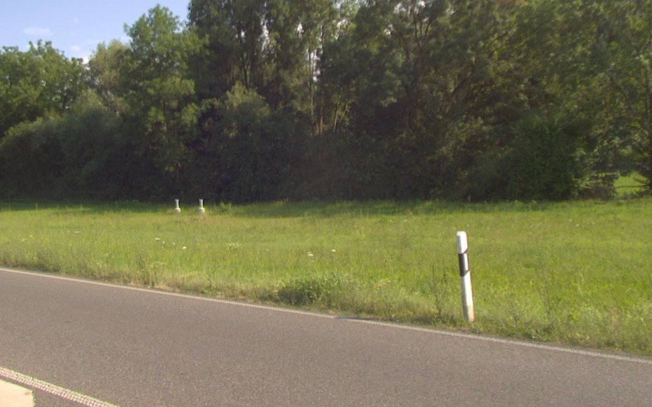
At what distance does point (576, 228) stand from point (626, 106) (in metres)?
20.7

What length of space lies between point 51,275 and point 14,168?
55.5 metres

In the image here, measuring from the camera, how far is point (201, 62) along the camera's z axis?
54.1 m

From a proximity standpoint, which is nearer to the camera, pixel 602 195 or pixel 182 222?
pixel 182 222

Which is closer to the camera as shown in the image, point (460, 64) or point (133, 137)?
point (460, 64)

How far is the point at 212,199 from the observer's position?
154 feet

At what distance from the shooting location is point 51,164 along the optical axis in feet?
184

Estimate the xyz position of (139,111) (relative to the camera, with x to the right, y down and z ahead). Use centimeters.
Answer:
(-1434, -691, 4696)

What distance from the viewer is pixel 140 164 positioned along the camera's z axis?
51.7 metres

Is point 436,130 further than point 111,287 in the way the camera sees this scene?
Yes

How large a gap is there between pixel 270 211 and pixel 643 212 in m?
19.1

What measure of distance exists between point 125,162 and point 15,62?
32.8 metres

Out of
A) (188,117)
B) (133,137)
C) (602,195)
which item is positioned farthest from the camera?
(133,137)

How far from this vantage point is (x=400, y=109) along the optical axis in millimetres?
44772

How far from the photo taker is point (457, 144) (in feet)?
131

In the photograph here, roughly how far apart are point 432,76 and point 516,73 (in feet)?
27.8

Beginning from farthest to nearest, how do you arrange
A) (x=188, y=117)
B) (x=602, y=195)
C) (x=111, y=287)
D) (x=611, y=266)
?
(x=188, y=117) → (x=602, y=195) → (x=611, y=266) → (x=111, y=287)

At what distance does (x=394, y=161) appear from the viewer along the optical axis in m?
41.8

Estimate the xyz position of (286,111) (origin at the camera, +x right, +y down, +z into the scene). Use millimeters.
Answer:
(-3409, -7670, 53768)

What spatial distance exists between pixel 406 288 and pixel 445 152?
31.6 metres

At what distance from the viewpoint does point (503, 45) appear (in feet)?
139

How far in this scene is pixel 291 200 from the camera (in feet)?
144

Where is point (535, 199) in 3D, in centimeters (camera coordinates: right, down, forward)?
(1145, -27, 3767)
